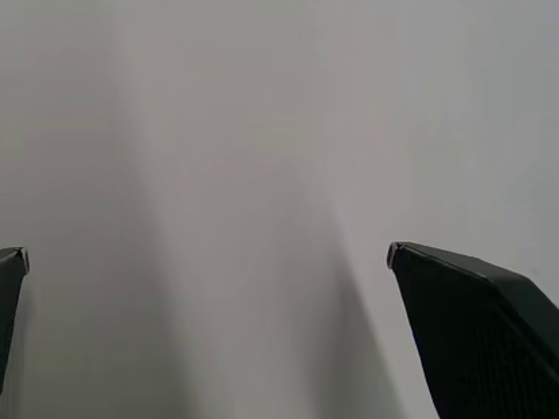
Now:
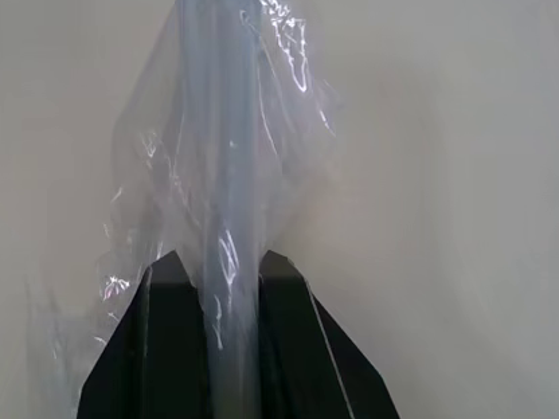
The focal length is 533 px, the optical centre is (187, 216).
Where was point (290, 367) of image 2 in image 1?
on the gripper
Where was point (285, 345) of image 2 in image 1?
on the gripper
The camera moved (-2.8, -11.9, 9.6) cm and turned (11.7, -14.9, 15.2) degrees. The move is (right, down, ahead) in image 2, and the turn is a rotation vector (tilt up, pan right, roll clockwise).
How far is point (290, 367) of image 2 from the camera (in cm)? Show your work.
Match in image 1: it moves with the camera, so can't triangulate
Estimated depth ≈ 6.4 cm
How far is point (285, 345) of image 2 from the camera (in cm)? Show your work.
Match in image 1: it moves with the camera, so can't triangulate
Estimated depth ≈ 6.6 cm
